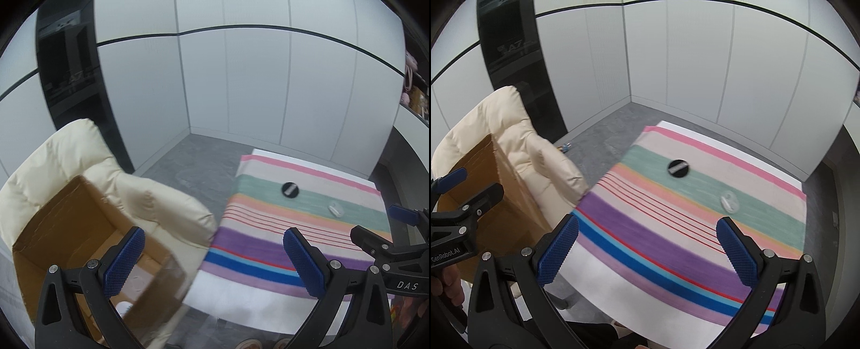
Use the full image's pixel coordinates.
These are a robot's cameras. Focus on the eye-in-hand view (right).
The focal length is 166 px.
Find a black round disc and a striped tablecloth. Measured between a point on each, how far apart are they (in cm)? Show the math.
Black round disc: at (677, 168), depth ≈ 40.4 cm
Striped tablecloth: at (645, 241), depth ≈ 30.5 cm
Gap in the image plane ≈ 16.5 cm
Depth gap = 40.4 - 30.5 = 9.9 cm
Distance = √(gap in the image plane² + depth gap²) = √(16.5² + 9.9²) = 19.2 cm
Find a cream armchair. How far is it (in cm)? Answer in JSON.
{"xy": [519, 139], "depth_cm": 45.8}
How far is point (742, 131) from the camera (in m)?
1.07
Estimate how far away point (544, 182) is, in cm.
46.2
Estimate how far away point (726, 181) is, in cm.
38.7
